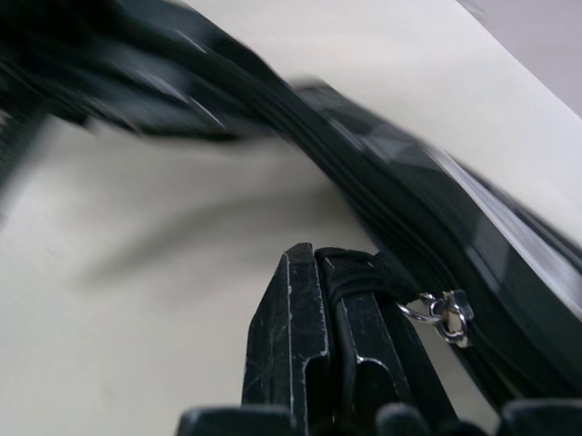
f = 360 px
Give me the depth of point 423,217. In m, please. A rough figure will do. It's roughly 0.09 m from the lens.
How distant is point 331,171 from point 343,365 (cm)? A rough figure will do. I get 6 cm.
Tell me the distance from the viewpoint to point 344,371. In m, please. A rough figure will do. About 0.06 m from the camera.
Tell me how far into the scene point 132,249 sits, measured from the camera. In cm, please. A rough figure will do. It's about 16 cm away.
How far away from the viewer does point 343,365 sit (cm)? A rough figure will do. It's roughly 6 cm from the lens.
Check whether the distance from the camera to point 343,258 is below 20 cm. yes
